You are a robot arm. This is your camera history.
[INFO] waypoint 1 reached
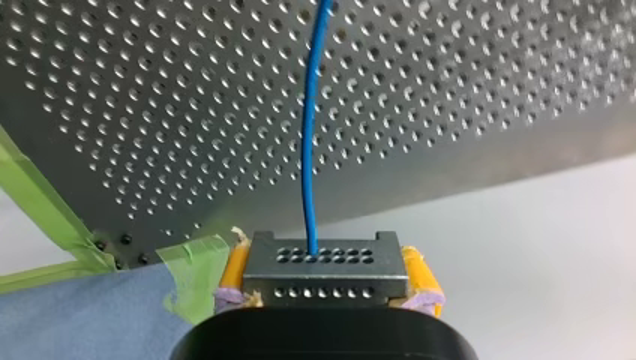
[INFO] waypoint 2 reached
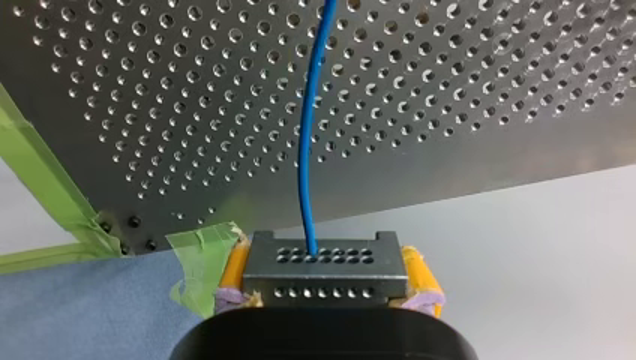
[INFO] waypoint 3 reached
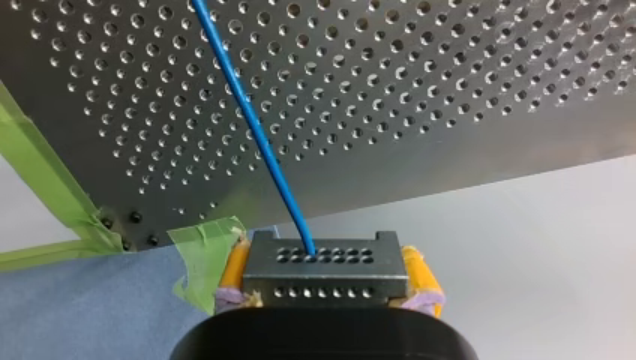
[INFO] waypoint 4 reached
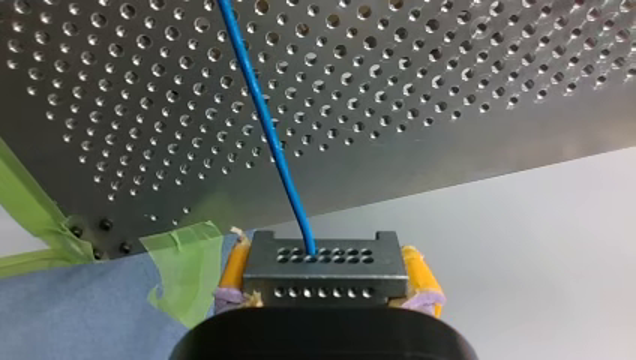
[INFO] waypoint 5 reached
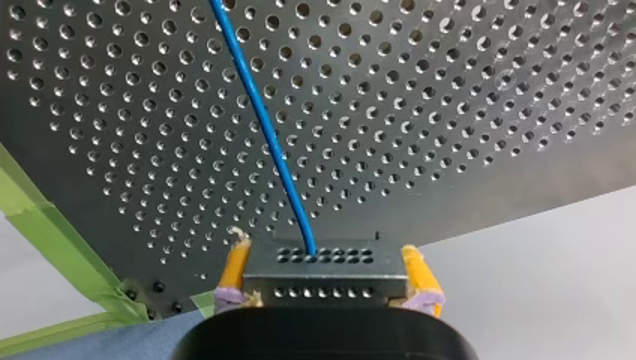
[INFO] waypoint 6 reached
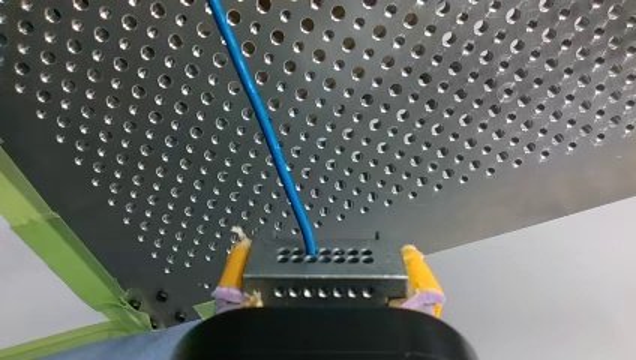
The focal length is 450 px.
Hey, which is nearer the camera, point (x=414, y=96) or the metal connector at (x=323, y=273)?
Pretty sure it's the metal connector at (x=323, y=273).
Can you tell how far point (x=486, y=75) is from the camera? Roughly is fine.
Its depth is about 302 mm.
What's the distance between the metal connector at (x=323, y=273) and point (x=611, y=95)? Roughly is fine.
301 mm or so.
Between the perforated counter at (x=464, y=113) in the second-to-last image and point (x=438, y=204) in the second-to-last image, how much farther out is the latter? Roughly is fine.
I'd say 48 mm.
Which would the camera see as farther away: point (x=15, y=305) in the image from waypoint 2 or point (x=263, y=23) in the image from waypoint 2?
It's point (x=15, y=305) in the image from waypoint 2.
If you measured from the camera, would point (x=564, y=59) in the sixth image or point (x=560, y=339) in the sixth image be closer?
That would be point (x=564, y=59) in the sixth image.
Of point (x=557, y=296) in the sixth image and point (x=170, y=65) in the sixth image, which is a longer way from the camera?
It would be point (x=557, y=296) in the sixth image.
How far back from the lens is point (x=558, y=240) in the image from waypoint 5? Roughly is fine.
I'd estimate 396 mm.
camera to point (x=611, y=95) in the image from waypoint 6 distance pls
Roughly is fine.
Somewhere near 316 mm.
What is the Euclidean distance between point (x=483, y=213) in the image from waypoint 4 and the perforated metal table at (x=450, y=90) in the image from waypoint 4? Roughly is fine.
Roughly 130 mm.
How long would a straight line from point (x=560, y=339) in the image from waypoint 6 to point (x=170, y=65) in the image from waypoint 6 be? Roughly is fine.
Approximately 459 mm.
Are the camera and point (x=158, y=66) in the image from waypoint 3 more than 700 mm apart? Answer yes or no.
no
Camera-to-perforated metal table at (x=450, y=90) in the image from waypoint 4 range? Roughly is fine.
Roughly 323 mm from the viewpoint.
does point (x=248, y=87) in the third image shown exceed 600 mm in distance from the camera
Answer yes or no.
no
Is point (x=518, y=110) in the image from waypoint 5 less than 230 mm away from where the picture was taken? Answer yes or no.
no
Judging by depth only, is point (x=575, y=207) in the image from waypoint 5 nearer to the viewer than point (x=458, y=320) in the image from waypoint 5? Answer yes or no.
yes
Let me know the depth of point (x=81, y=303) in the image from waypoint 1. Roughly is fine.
Looks like 558 mm.
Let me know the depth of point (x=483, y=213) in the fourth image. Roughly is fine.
399 mm.
